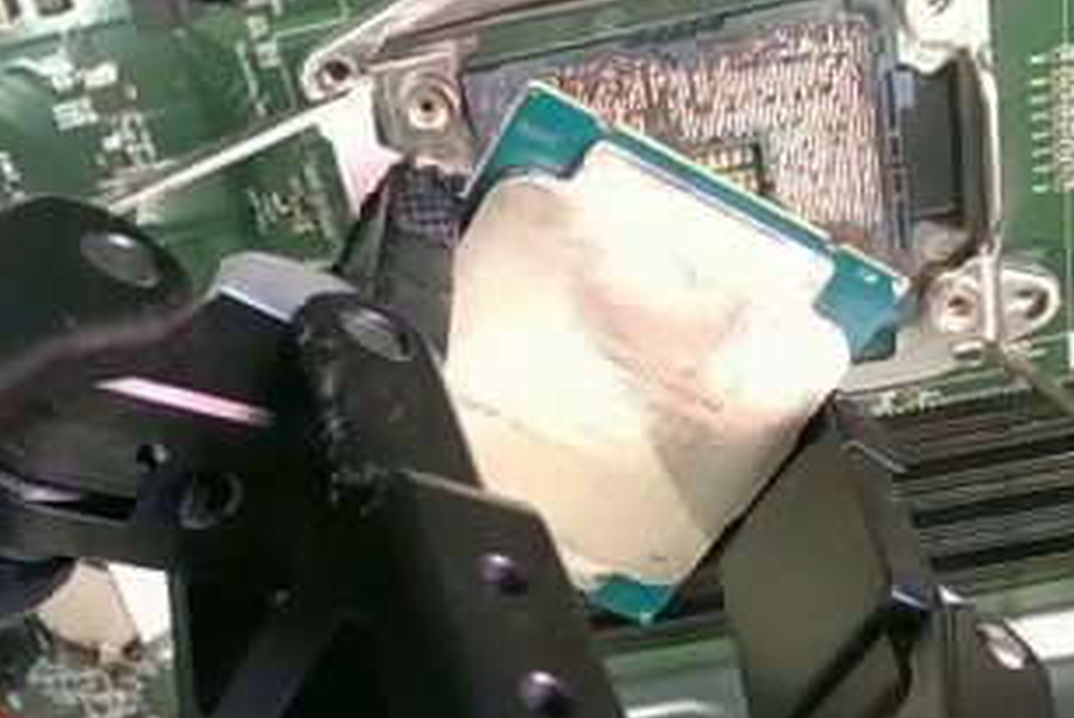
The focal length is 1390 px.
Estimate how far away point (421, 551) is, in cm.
8.4
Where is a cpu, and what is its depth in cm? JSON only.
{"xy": [641, 369], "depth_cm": 14.4}
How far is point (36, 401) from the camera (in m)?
0.091
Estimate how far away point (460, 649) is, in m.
0.077
